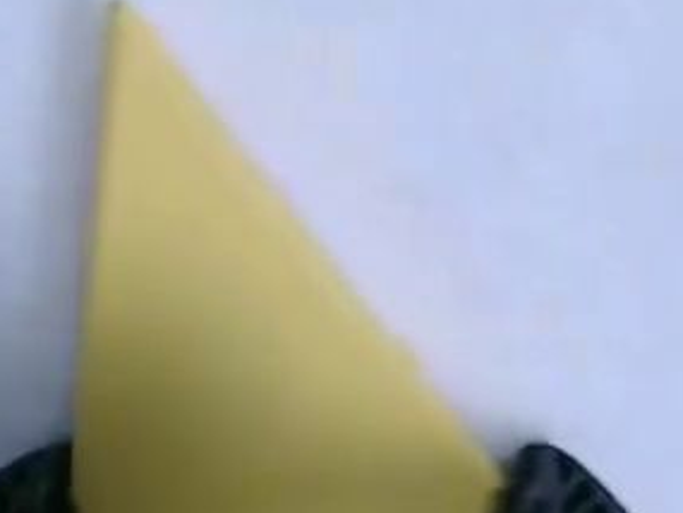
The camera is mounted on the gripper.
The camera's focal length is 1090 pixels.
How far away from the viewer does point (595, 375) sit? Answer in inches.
5.7 inches
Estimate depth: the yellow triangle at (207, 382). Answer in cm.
12.5 centimetres
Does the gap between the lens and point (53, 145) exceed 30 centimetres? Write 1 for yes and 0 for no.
0
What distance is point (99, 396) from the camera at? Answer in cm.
12.3 centimetres
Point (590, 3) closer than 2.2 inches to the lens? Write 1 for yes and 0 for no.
0
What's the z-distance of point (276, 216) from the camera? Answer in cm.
12.3 centimetres
